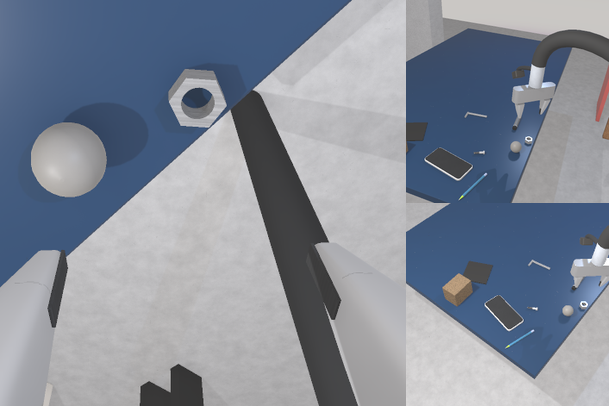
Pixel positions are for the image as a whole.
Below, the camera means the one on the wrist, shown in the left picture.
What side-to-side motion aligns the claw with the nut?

1.6 centimeters to the right.

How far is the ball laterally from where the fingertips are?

5.1 centimeters to the left.

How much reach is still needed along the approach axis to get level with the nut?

11.5 centimeters.

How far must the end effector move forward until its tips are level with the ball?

8.8 centimeters.

